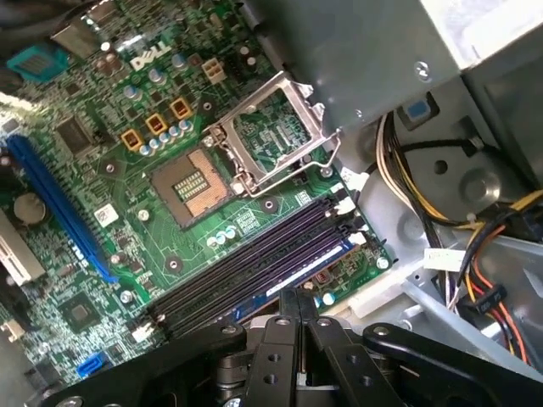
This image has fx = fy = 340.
Q: For the surface at (81, 311) and the surface at (293, 290), which is farther from the camera?
a) the surface at (81, 311) b) the surface at (293, 290)
A: a)
Q: Tell me the distance from the viewpoint to the surface at (69, 141).
a) 0.213 m b) 0.412 m
A: a)
Q: Guess how far the surface at (323, 154) is from the lens.
a) 0.548 m b) 0.134 m c) 0.215 m d) 0.343 m
A: c)
Q: Depth reading at the surface at (482, 298)?
a) 0.103 m b) 0.053 m c) 0.202 m
A: c)
Q: How long would a straight line from the surface at (81, 311) to the surface at (331, 342) be?
a) 0.129 m b) 0.086 m c) 0.193 m
A: c)
